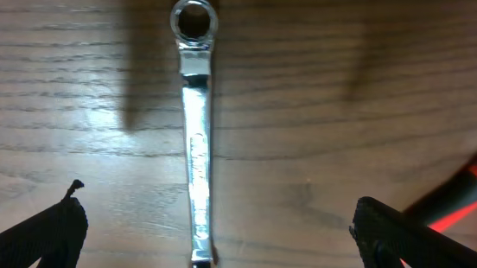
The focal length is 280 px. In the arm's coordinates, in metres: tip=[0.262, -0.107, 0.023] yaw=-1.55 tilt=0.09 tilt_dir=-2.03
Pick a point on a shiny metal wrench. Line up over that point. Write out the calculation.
Shiny metal wrench: at (195, 44)
Spot straight below the gripper: (211, 167)
Offset right in the image ≈ -0.005 m
Offset up in the image ≈ 0.053 m
Image right, in the arm's axes = (cos(yaw), sin(yaw)) = (cos(-1.55), sin(-1.55)) = (0.021, -1.000)
Image up, in the arm's axes = (-sin(yaw), cos(yaw)) = (1.000, 0.021)
Move = offset right × image right + offset up × image up = -0.005 × (0.021, -1.000) + 0.053 × (1.000, 0.021) = (0.053, 0.006) m
Goal = tip + move = (0.262, -0.107) + (0.053, 0.006) = (0.315, -0.101) m
Distance to move = √(0.053² + 0.006²) = 0.053 m
Lined up already (within 0.02 m)? 0.053 ≥ 0.02, so no
